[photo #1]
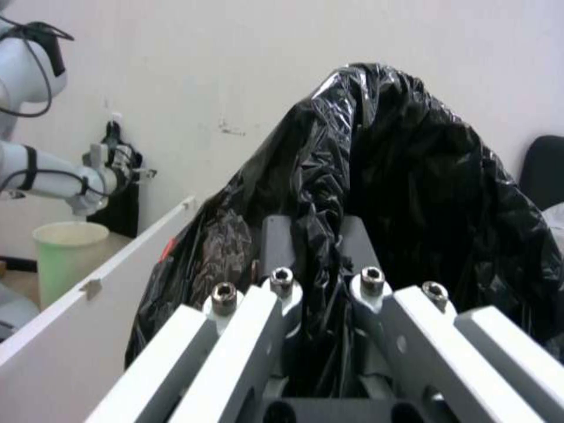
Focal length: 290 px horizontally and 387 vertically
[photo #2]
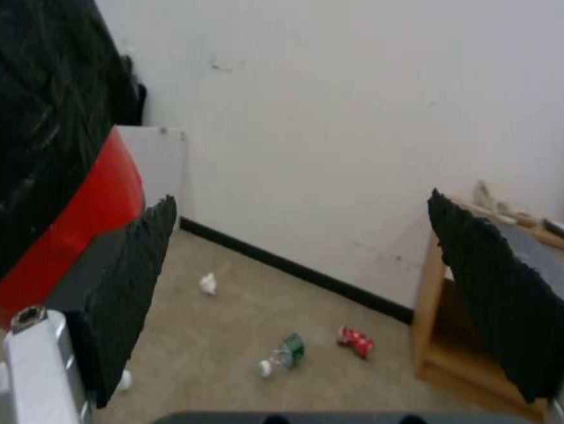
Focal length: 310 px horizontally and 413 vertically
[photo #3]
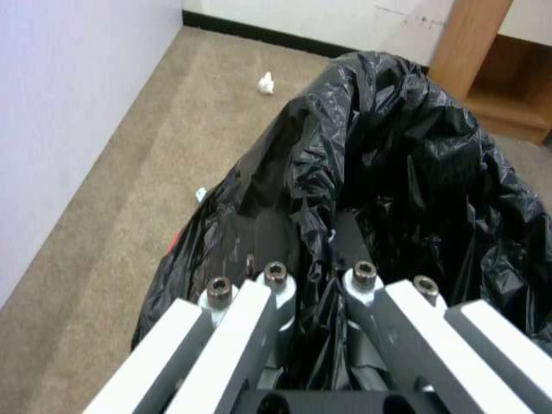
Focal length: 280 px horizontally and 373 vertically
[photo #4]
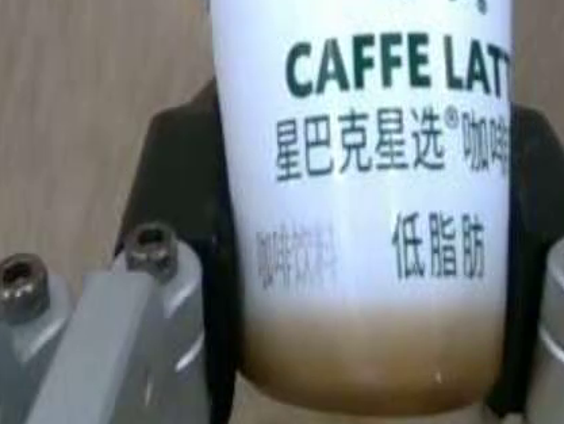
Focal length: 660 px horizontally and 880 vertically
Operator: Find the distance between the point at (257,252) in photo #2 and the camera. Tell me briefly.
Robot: Approximately 1.55 m.
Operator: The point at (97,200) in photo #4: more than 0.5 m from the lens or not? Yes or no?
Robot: no
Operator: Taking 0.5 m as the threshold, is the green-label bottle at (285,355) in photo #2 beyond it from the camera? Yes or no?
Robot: yes
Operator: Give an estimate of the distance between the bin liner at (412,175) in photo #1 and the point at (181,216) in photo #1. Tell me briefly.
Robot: About 1.07 m apart.
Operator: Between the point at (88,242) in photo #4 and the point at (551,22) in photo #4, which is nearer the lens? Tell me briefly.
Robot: The point at (88,242) in photo #4, I think.
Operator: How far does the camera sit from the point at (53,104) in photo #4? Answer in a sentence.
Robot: The camera is 0.25 m from the point at (53,104) in photo #4.
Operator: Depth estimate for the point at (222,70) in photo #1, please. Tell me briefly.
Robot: Around 1.36 m.
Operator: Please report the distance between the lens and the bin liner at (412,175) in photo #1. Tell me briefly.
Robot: 0.21 m.
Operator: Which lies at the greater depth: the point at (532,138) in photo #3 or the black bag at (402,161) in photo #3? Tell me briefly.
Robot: Farther: the point at (532,138) in photo #3
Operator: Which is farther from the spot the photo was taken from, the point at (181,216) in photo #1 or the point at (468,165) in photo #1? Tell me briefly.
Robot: The point at (181,216) in photo #1, I'd say.
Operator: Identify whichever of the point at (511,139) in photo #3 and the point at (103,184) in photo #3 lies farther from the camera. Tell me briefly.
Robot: The point at (511,139) in photo #3 is the farther one.
